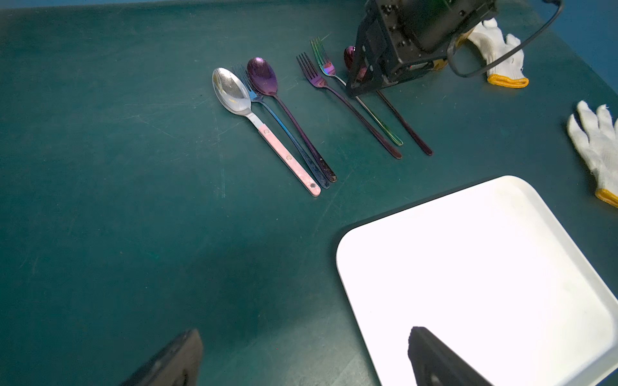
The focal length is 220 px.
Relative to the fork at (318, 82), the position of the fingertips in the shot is lower.
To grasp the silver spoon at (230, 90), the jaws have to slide left.
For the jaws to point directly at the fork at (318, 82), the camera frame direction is up.
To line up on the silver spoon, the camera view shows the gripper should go up.
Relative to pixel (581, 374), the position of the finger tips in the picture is higher.
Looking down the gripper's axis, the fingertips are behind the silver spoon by 261 mm.
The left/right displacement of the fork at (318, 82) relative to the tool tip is 21 mm to the right.
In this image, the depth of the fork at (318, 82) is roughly 332 mm.
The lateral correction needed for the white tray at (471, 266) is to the right.
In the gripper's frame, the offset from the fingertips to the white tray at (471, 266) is 198 mm to the right, 88 mm down and 137 mm forward.
